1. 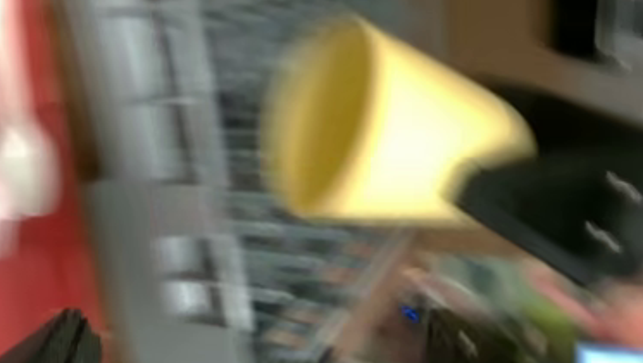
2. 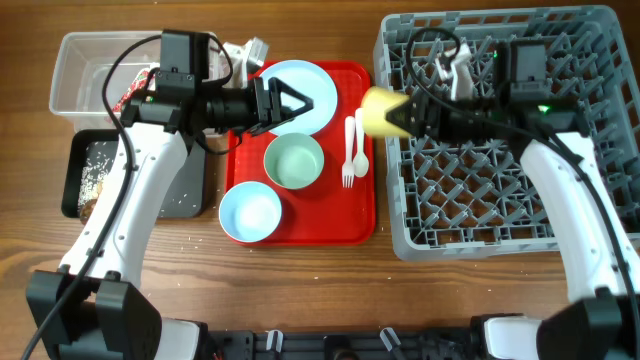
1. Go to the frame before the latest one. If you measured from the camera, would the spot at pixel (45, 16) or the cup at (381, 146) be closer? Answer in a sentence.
The cup at (381, 146) sits closer.
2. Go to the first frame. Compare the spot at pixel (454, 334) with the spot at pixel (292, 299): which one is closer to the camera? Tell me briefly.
The spot at pixel (454, 334).
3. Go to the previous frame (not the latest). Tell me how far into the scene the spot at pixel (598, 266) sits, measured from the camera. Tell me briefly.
Somewhere near 0.219 metres.
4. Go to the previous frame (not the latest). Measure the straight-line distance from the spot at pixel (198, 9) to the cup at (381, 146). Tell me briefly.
~0.300 metres
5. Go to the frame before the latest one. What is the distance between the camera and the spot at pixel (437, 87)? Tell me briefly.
0.196 metres or so.
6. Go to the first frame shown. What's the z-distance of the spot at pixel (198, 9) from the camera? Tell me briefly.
Estimated at 0.429 metres.
